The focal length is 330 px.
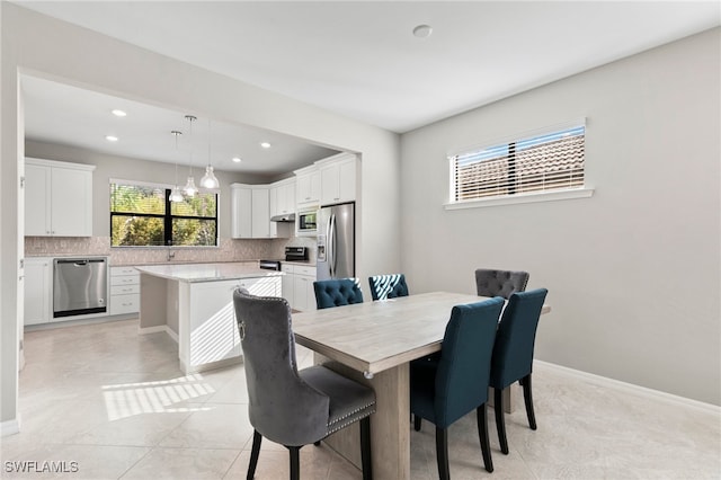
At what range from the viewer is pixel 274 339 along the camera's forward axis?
1377 mm

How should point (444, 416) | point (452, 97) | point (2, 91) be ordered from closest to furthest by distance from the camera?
point (444, 416)
point (2, 91)
point (452, 97)

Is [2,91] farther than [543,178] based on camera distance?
No

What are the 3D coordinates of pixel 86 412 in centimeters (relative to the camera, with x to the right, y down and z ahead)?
(-196, 123, 236)

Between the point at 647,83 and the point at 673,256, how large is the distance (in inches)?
54.2

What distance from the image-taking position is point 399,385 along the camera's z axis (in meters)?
1.56

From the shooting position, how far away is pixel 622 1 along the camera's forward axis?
2102mm

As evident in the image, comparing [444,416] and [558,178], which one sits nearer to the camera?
[444,416]

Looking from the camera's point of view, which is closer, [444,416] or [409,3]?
[444,416]

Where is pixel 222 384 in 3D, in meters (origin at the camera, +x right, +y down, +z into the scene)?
(-1.20, 1.26, 2.88)

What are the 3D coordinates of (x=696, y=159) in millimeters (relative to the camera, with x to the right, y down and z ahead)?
(2474, -593, 2436)

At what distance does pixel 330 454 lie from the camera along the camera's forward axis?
192cm

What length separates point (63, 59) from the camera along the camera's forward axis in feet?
7.37

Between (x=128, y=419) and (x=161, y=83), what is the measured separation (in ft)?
8.21

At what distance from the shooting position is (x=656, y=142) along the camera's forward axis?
102 inches

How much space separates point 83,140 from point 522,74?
5.73 m

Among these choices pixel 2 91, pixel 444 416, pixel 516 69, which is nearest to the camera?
pixel 444 416

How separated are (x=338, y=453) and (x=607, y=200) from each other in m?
2.89

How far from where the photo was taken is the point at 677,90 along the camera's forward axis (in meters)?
2.51

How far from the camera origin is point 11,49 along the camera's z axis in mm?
2080

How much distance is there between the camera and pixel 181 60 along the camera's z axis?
2.72 m

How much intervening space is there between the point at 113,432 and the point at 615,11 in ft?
14.0

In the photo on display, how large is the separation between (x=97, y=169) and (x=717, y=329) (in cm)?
769
